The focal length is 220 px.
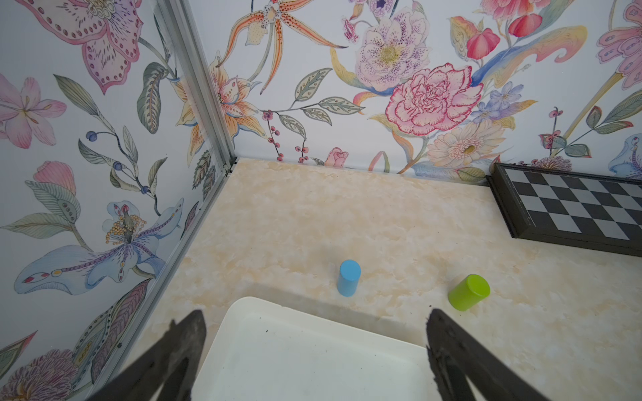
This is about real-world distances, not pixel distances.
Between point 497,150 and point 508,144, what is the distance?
1.9cm

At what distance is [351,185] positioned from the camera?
1.633ft

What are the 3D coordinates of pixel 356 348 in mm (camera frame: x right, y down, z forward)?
(51, 191, 300)

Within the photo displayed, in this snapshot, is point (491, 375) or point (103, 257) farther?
point (103, 257)

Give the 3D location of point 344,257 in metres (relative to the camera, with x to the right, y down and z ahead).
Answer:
(0.045, 0.100, 0.388)

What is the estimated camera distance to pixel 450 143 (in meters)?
0.475

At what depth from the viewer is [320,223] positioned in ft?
1.420

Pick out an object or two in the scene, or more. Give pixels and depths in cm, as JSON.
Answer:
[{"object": "green cylinder", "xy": [468, 291], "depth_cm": 30.1}, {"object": "black checkerboard", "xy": [573, 209], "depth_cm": 41.2}, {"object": "small blue cylinder", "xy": [348, 278], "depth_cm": 30.7}]

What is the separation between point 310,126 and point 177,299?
384 mm

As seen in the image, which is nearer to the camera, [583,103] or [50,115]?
[50,115]

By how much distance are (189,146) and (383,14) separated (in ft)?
1.361

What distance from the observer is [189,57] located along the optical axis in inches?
15.99

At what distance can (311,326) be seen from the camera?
31.1 centimetres

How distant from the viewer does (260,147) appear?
56.3cm

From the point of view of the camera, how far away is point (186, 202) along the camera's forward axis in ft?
1.545

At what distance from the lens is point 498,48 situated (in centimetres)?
35.3
